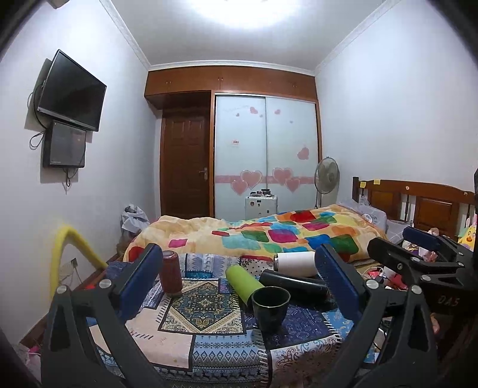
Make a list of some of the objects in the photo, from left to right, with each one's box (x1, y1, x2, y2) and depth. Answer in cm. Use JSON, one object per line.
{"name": "white plastic bag", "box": [121, 204, 150, 234], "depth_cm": 171.2}
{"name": "colorful blanket", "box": [124, 205, 385, 262], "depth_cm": 96.1}
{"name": "red cylindrical can", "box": [159, 250, 183, 295], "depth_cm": 41.0}
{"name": "green cylinder", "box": [226, 265, 264, 308], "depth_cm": 41.1}
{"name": "black cup", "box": [251, 286, 290, 332], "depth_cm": 33.3}
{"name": "black cylinder", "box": [259, 270, 330, 304], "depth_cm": 37.5}
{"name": "white paper roll", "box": [276, 251, 318, 277], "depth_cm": 49.6}
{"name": "standing electric fan", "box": [314, 157, 340, 208], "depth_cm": 193.2}

